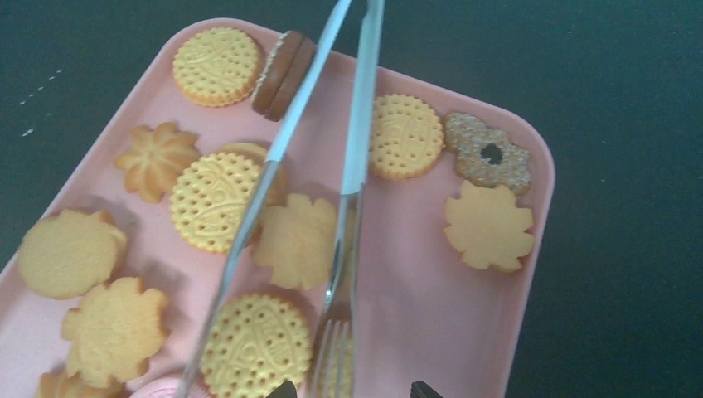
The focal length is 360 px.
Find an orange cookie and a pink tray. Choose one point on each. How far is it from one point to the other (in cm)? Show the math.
Orange cookie: at (162, 152), depth ~ 17.7 cm
Pink tray: at (440, 308), depth ~ 16.5 cm
Offset across the image ~ 15.3 cm
Depth offset = 17.7 - 16.5 = 1.2 cm
Distance = sqrt(offset across the image**2 + depth offset**2) = sqrt(15.3**2 + 1.2**2) = 15.3 cm
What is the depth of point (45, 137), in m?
0.20
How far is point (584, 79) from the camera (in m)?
0.21
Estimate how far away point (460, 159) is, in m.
0.18
